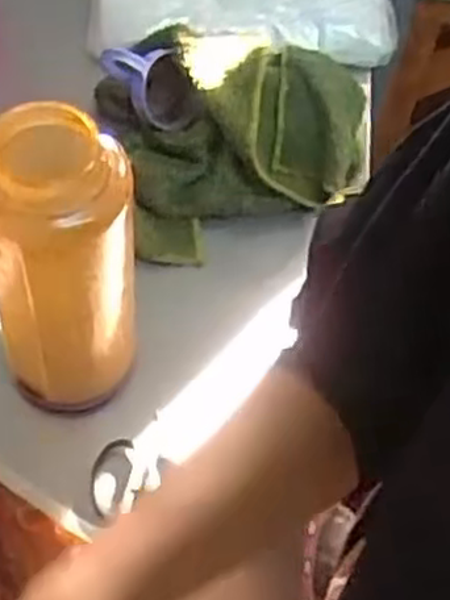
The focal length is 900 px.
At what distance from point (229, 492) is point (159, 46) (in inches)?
15.53

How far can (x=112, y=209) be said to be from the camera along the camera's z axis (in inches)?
17.22

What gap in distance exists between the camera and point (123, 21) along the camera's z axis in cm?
73.4

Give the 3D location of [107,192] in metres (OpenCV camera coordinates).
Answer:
(-0.057, -0.052, 0.432)

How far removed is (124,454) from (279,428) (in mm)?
209

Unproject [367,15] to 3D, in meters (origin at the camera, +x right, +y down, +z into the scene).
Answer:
(0.122, -0.243, 0.759)

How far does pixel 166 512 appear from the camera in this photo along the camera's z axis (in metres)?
0.349

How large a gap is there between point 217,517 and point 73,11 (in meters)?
0.577

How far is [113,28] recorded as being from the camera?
732 millimetres

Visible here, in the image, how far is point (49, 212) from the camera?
1.370 ft

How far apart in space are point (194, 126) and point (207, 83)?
4.1 centimetres

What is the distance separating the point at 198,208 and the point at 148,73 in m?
0.106

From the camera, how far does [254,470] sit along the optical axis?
1.219 ft

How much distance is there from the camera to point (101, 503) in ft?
1.805

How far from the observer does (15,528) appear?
20.61 inches

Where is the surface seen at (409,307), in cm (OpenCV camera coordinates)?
(6.7, 0.2, 33.6)

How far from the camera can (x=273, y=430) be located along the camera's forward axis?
0.380 metres
